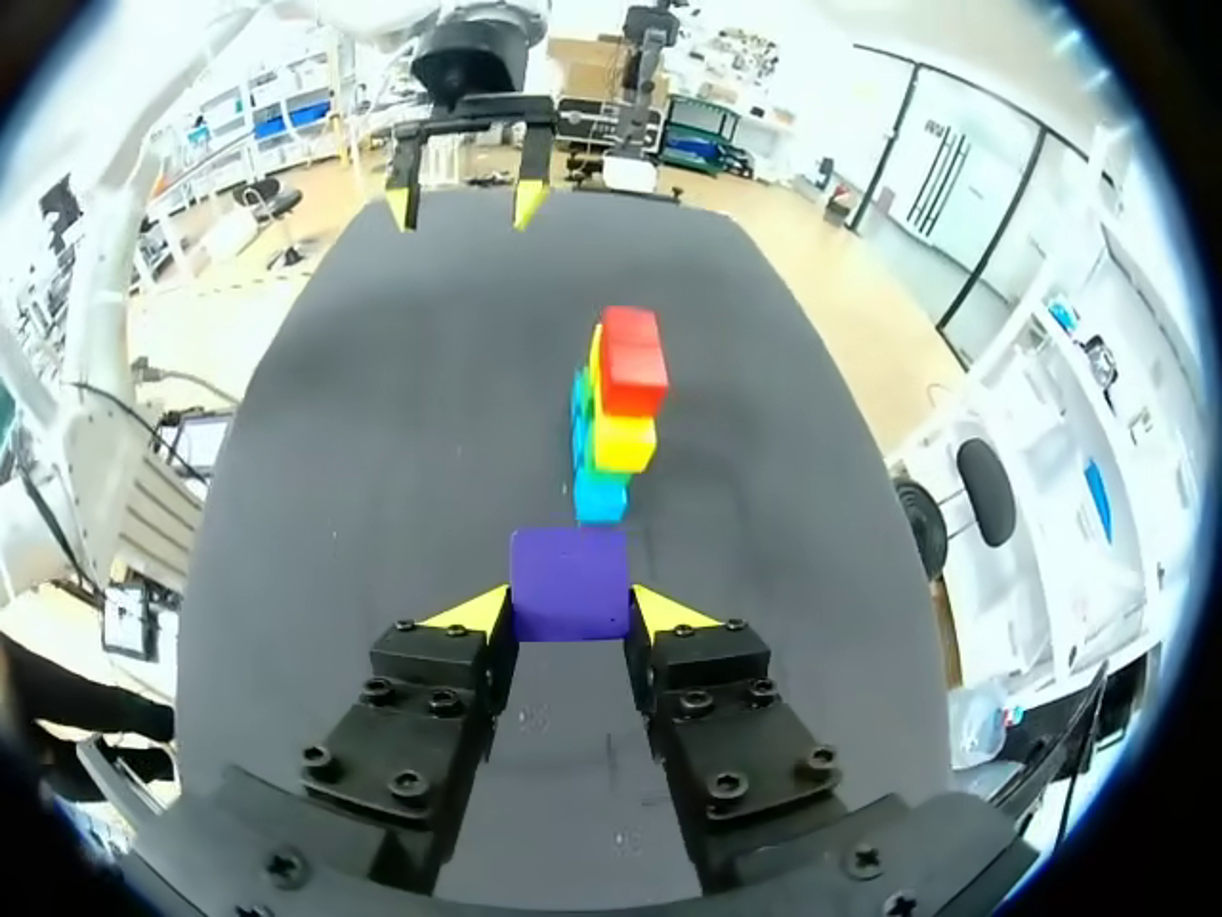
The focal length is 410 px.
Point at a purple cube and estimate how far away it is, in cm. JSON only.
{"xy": [569, 583], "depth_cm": 9.5}
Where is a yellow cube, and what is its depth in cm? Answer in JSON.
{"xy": [625, 440], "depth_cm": 22.0}
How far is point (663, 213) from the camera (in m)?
0.602
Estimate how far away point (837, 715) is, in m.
0.211
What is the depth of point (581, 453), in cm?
28.4
